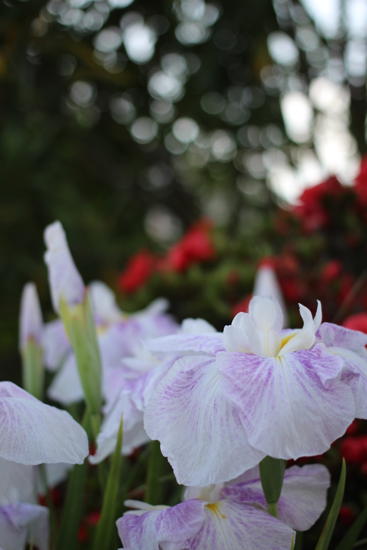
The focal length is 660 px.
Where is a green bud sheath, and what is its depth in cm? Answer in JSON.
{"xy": [84, 349], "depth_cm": 47.7}
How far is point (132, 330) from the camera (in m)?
0.640
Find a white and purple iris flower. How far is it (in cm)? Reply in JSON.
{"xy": [248, 395], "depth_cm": 35.4}
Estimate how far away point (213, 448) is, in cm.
35.2
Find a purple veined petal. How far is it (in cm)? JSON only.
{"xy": [289, 399], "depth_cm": 35.1}
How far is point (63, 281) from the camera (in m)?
0.494
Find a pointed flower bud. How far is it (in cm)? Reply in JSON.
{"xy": [31, 341], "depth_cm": 55.8}
